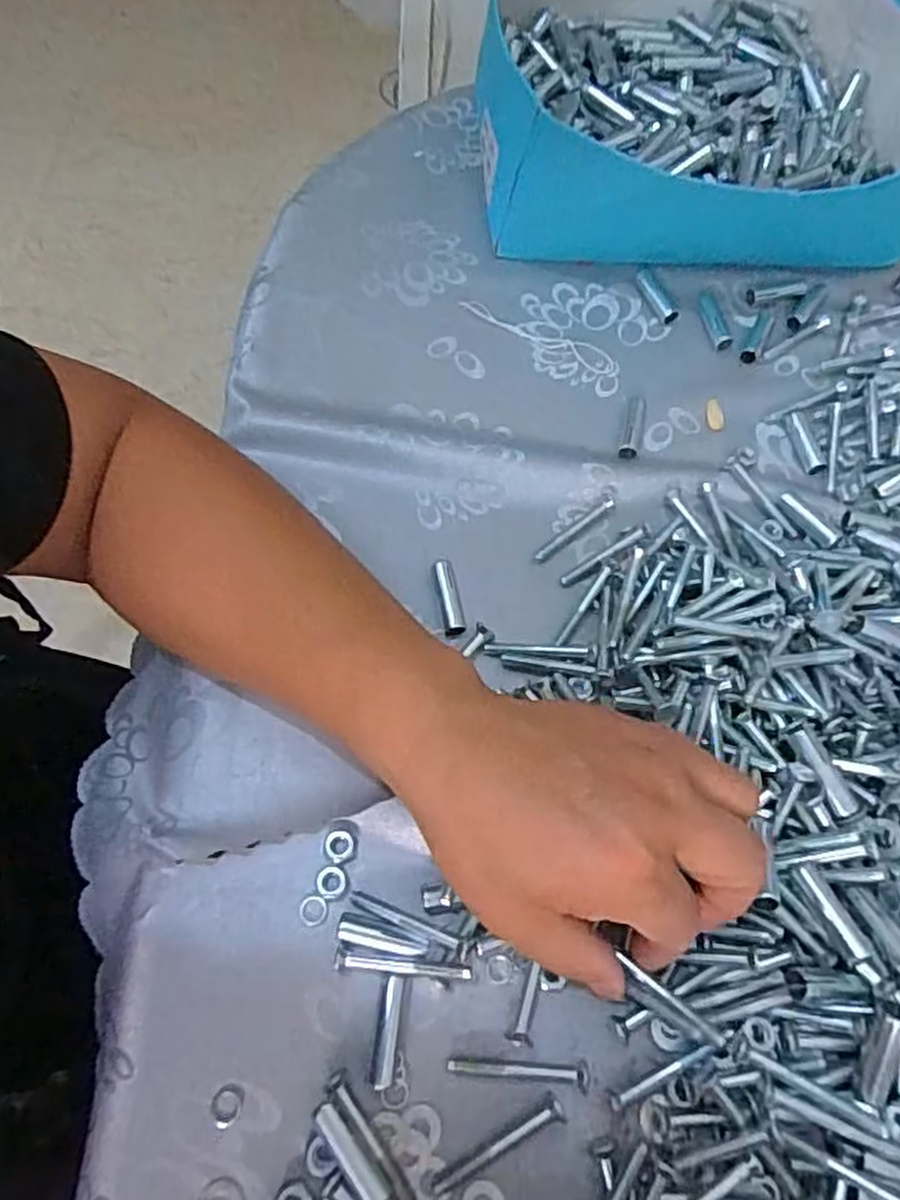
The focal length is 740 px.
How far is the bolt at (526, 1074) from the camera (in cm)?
29.7
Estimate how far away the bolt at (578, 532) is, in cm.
40.7
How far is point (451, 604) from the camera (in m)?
0.38
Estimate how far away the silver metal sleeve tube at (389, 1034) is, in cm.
29.8
